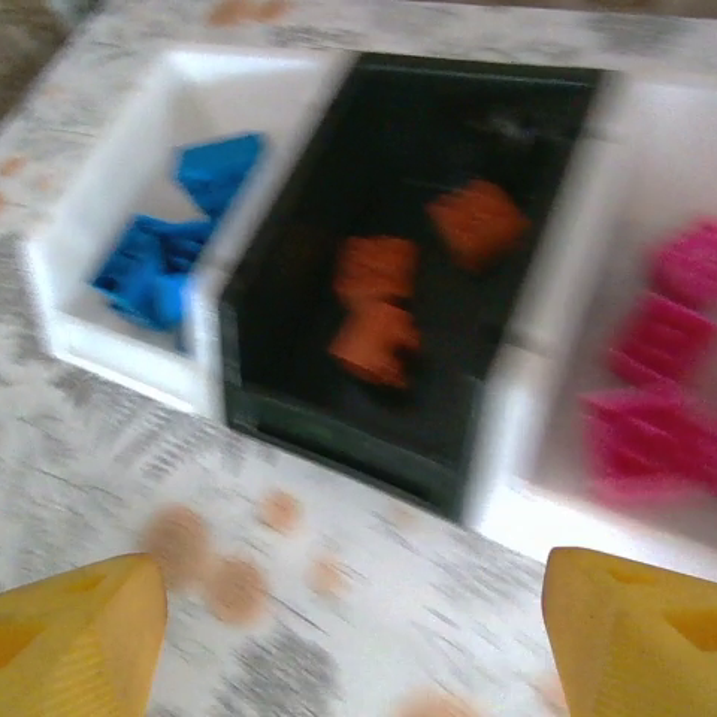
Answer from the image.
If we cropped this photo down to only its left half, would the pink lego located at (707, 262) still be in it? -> no
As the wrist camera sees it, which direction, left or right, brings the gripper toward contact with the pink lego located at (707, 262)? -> right
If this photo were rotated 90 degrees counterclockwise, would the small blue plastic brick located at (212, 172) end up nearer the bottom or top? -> bottom
